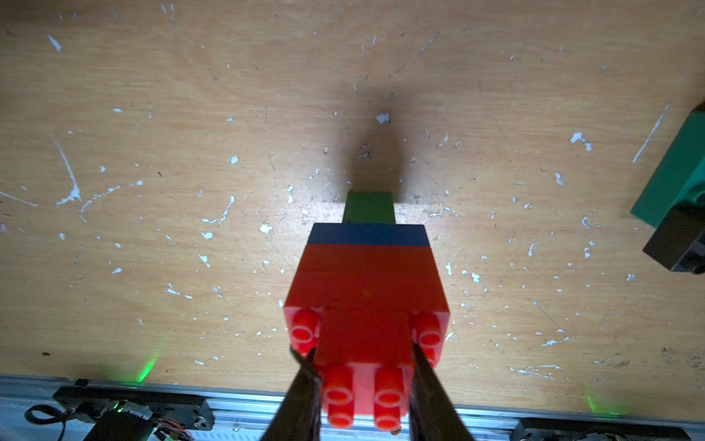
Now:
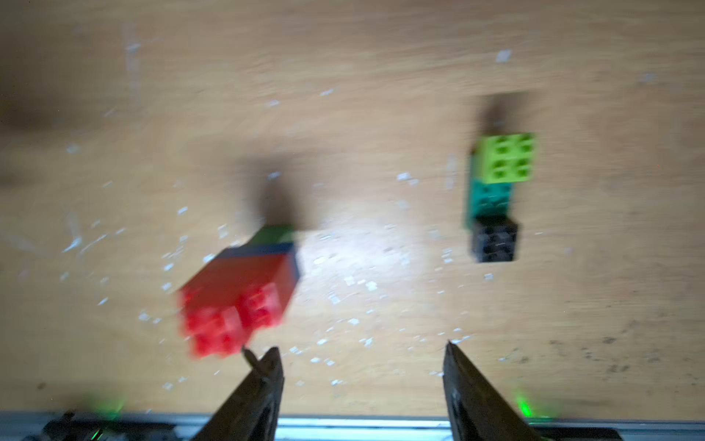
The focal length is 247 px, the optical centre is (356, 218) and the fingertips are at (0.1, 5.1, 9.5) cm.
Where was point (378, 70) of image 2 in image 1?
out of view
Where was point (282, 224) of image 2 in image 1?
[381, 192]
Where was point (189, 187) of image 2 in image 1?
[246, 127]
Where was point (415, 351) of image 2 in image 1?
[501, 348]
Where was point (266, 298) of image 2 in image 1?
[442, 334]
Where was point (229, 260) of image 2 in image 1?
[339, 249]
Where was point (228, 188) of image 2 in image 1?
[306, 133]
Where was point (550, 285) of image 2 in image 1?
[699, 293]
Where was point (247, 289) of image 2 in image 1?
[412, 319]
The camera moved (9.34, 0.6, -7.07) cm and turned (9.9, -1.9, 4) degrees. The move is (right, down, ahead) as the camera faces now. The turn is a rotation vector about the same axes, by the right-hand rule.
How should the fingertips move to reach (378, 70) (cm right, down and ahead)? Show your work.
Same point in image 1: out of view, so can't triangulate
Depth: about 19.4 cm
Right of the camera: about 1.7 cm
Down from the camera: about -10.9 cm
From the fingertips = (right, down, depth) - fingertips = (1.7, -10.9, 19.4) - (0.1, 5.1, 9.5) = (1.6, -16.0, 9.9) cm
Would the fingertips close on that exact spot? no
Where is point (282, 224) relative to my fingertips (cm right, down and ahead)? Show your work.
Same point in image 1: (381, 192)
Lens distortion: small
Without the rotation = (381, 192) rotated by (-9.9, 1.9, -4) degrees = (389, 233)
Disparity in x = 389 - 282 = 107 px
Pixels from centre = 389 - 356 = 33 px
Depth = (focal length * move right - pixels from centre * move ahead) / disparity = (247 * 9.34 - 33 * (-7.07)) / 107 = (2306.98 - (-233.31)) / 107 = 2540.29 / 107 = 23.7 cm
Right of the camera = (x - centre x) * depth / focal length = (282 - 356) * 23.7 / 247 = -7.1 cm
Down from the camera = (y - centre y) * depth / focal length = (224 - 218) * 23.7 / 247 = 0.6 cm
From the fingertips = (right, down, depth) - fingertips = (-7.1, 0.6, 23.7) - (0.1, 5.1, 9.5) = (-7.2, -4.5, 14.2) cm
Would the fingertips close on that exact spot? no
